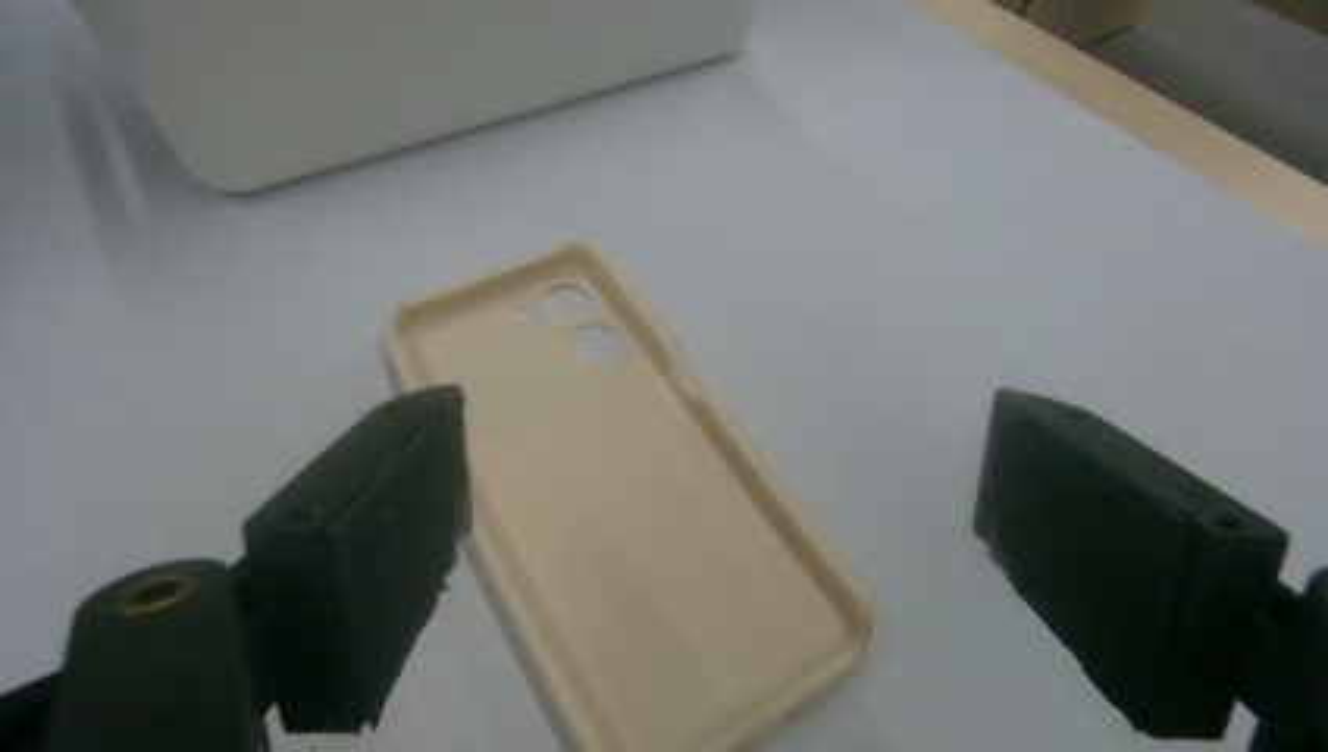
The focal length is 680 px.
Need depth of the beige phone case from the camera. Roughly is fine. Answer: 19 cm
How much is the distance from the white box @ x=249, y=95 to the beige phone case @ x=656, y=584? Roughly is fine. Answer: 22 cm
